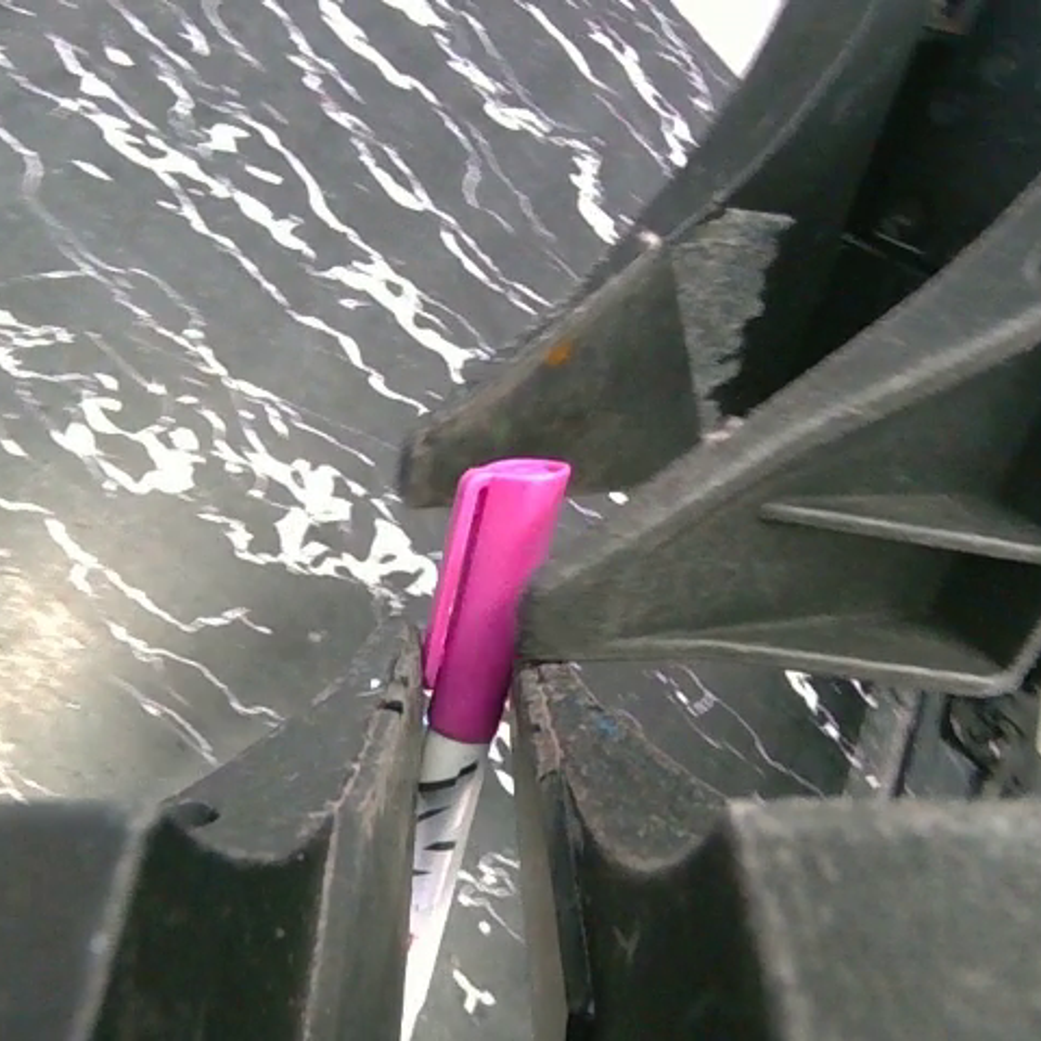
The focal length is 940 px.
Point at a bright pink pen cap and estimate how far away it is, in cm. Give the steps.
Location: (506, 508)
Edge pixels: (441, 733), (520, 460)
Span in pixels = √((520 - 441)² + (733 - 460)²) = 284 px
Actual span ≈ 3.9 cm
Distance = focal length · actual span / span in pixels = 940 · 3.9 / 284 = 12.9 cm
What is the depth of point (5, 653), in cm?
26.1
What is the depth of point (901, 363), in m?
0.110
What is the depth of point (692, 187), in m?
0.155
